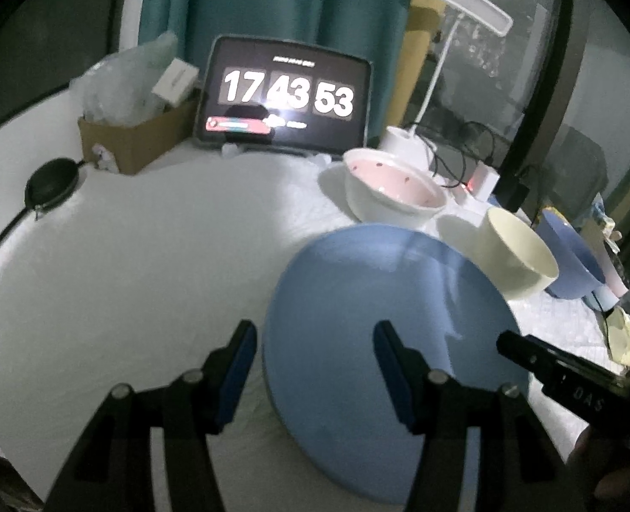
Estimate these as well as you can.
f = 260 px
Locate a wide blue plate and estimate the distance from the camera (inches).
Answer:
column 350, row 313, 7.0 in
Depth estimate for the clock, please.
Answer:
Around 12.5 in
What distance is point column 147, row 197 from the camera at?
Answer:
Around 9.0 in
